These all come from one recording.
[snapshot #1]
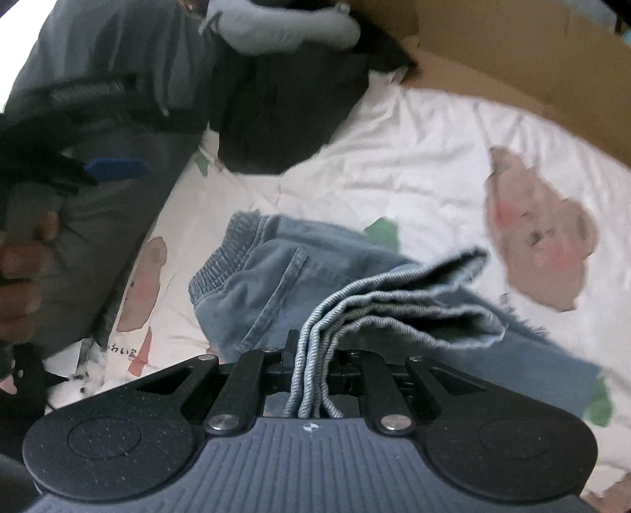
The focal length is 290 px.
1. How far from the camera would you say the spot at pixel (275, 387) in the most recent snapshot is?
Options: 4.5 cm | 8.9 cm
8.9 cm
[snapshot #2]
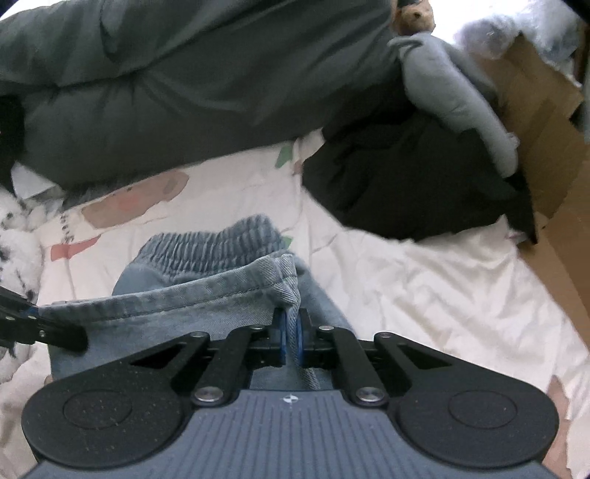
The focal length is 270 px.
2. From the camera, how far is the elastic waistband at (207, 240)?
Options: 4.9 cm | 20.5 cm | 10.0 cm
20.5 cm
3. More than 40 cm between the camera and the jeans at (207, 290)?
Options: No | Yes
No
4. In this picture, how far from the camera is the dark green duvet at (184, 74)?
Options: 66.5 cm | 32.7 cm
32.7 cm
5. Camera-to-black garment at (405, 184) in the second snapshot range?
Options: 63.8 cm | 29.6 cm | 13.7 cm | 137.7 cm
29.6 cm
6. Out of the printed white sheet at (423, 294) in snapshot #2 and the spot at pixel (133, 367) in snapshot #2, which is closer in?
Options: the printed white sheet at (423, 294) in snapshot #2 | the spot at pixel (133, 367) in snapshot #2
the spot at pixel (133, 367) in snapshot #2
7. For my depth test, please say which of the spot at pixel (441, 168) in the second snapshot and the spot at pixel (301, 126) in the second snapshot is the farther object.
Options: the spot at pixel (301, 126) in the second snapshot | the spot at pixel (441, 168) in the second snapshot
the spot at pixel (301, 126) in the second snapshot
